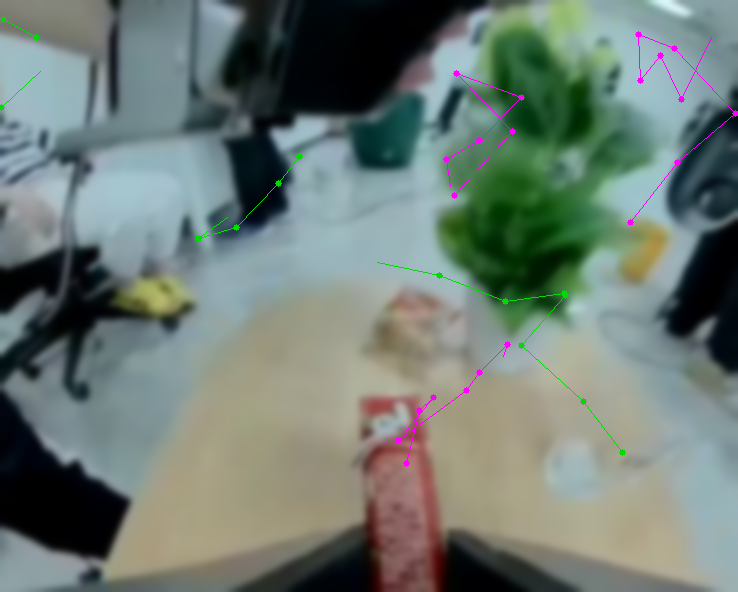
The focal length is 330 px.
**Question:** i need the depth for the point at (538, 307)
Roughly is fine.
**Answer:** roughly 239 millimetres

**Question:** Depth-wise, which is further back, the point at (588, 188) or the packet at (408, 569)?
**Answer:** the point at (588, 188)

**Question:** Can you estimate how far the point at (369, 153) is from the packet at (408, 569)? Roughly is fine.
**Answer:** roughly 3052 millimetres

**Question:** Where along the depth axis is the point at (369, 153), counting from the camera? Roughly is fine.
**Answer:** roughly 2834 millimetres

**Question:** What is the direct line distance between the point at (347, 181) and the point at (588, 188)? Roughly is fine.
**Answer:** roughly 2508 millimetres

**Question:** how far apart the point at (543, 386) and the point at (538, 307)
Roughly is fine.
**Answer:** roughly 127 millimetres

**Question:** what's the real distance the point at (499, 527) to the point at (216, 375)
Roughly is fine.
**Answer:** roughly 317 millimetres

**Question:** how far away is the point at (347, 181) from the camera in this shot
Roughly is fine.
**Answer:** roughly 2582 millimetres

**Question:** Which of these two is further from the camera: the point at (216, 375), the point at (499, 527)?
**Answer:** the point at (216, 375)

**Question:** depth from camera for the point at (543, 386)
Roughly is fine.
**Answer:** roughly 314 millimetres

